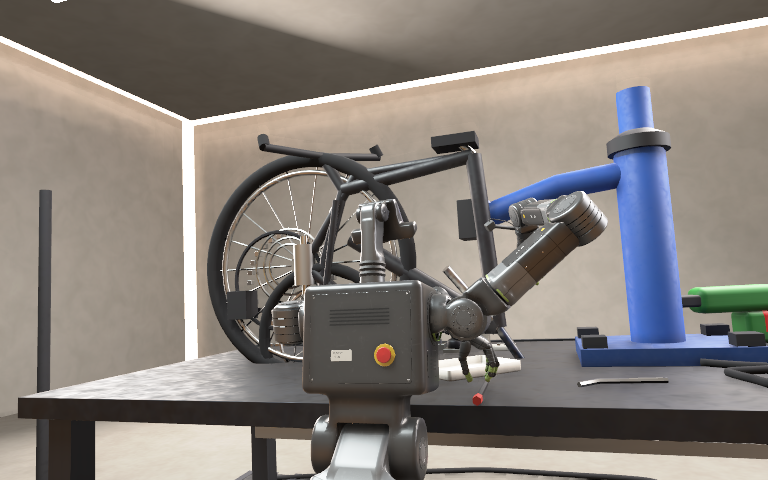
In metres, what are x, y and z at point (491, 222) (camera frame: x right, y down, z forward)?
(0.307, -0.050, 1.471)

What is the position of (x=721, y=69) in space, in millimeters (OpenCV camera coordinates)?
(4307, -2176, 6566)

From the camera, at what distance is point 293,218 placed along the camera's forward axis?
8301mm

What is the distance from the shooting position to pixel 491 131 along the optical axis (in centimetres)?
741.7

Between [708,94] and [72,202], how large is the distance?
325.76 inches

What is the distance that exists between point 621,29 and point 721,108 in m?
1.815

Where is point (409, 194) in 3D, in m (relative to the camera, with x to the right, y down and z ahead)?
(0.383, -0.683, 7.727)

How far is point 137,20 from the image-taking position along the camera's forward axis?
522.1cm

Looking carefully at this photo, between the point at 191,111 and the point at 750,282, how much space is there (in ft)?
26.101

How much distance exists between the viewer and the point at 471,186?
81.96 inches

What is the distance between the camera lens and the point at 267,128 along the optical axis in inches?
337.79

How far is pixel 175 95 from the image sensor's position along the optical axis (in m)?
7.175

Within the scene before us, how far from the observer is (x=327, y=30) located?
5.619 m

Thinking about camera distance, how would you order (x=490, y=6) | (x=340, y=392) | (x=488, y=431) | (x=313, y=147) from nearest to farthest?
(x=340, y=392), (x=488, y=431), (x=490, y=6), (x=313, y=147)

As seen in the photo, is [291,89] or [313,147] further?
[313,147]

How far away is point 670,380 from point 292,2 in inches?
189.64

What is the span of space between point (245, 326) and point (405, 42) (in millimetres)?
4596

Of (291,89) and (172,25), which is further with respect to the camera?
(291,89)

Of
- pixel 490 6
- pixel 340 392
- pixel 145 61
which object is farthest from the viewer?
pixel 145 61

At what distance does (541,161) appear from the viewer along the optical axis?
716.9 cm

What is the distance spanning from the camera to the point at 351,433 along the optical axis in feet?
3.697

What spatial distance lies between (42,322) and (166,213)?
17.374 feet

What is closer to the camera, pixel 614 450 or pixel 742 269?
pixel 614 450
